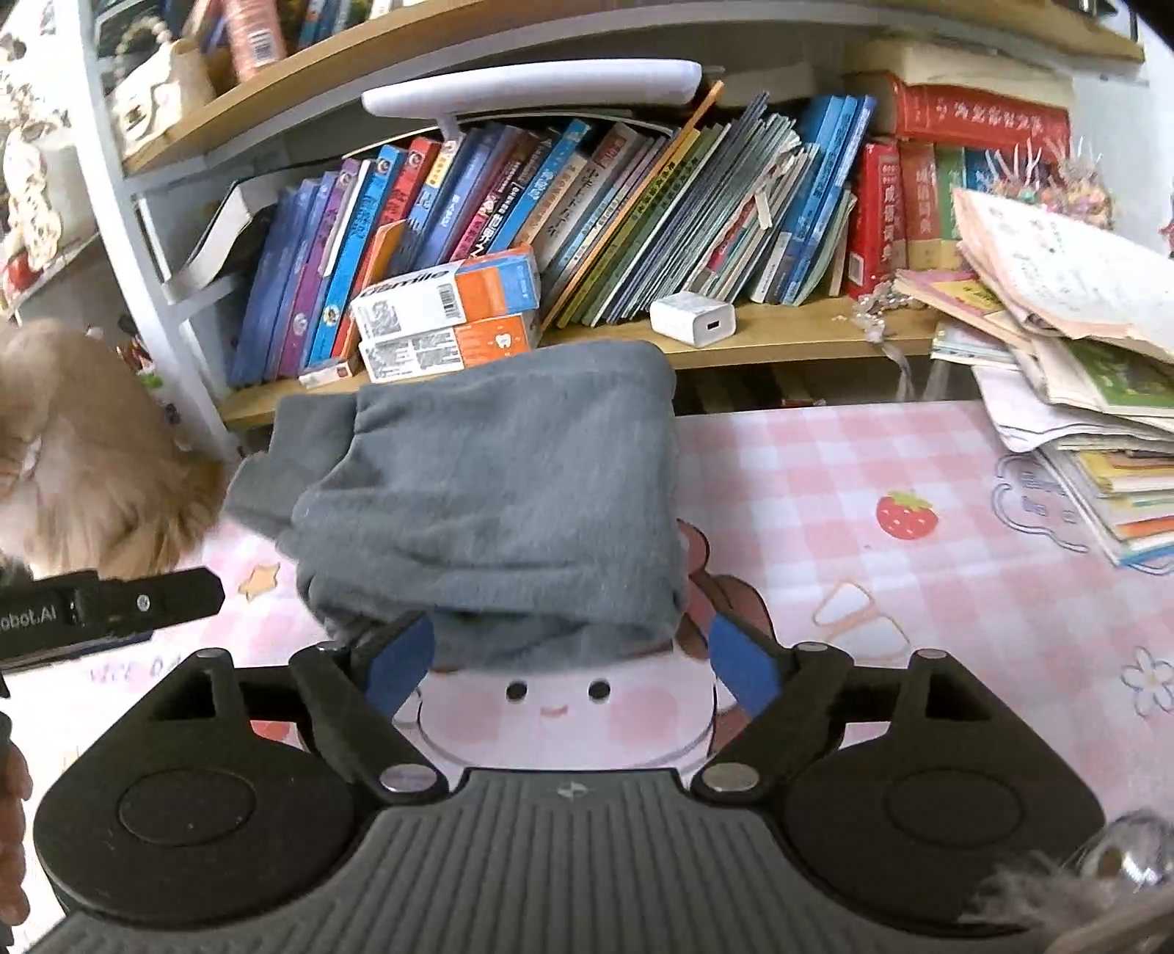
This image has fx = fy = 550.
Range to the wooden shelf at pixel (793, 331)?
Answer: 38.7 cm
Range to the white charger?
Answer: 37.1 cm
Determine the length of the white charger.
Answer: 6.7 cm
